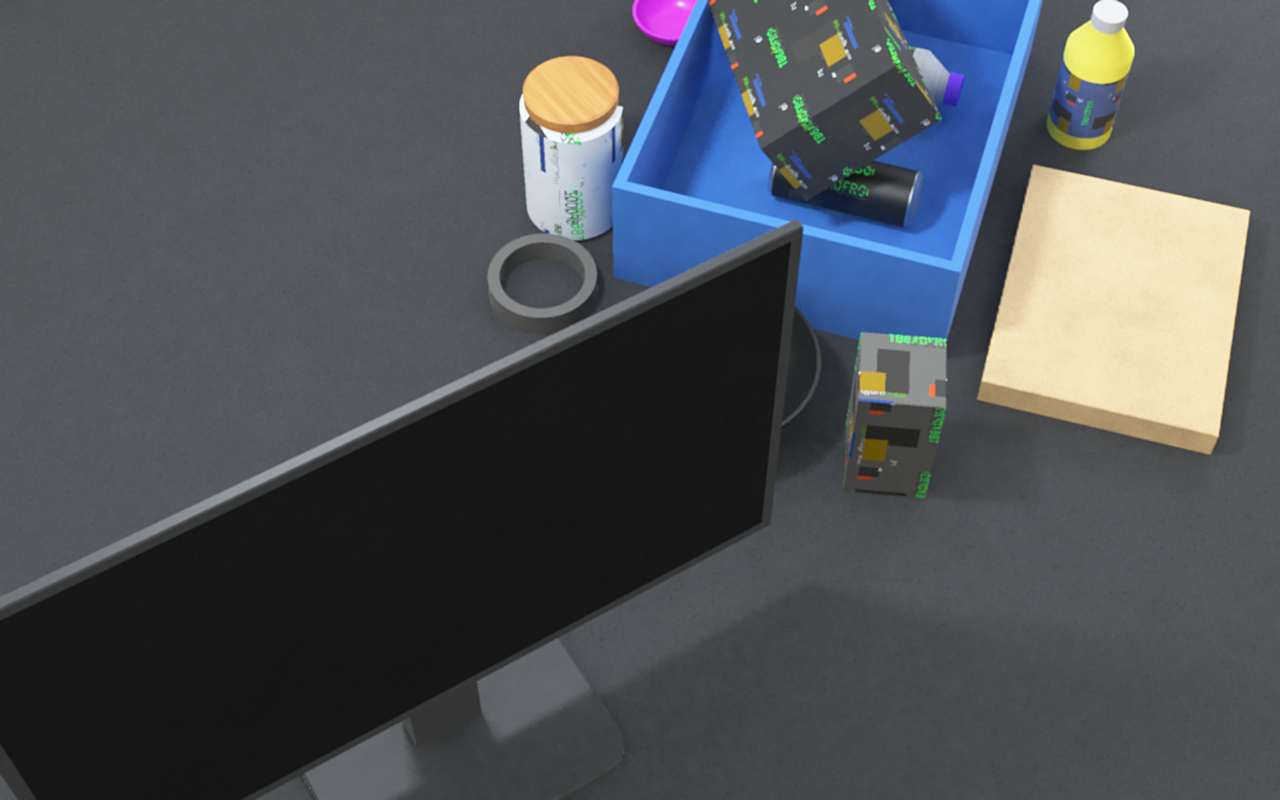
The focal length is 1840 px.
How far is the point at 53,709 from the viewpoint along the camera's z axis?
3.480 ft

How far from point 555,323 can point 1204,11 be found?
765 millimetres

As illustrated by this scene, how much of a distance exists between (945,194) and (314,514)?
84.0cm

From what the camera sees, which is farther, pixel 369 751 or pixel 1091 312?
pixel 1091 312

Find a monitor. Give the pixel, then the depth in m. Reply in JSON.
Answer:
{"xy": [416, 573], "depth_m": 1.172}

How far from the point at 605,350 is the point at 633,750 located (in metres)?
0.405

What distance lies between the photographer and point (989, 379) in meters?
1.551

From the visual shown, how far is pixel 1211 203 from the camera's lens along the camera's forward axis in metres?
1.668

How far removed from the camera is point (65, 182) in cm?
171.9

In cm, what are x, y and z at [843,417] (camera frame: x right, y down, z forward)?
(17.3, 1.5, 156.3)

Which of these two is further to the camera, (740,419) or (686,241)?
(686,241)

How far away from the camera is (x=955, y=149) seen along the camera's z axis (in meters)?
1.741

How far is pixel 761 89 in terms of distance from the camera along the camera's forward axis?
5.257 ft

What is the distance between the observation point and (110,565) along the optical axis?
0.993 meters

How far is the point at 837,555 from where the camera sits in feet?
4.865

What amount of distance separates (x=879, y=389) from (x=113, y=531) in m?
0.628

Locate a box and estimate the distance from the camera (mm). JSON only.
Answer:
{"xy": [1118, 309], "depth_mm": 1596}

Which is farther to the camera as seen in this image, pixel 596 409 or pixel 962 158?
pixel 962 158

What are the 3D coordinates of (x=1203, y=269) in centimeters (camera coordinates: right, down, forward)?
(49.7, -11.5, 162.2)
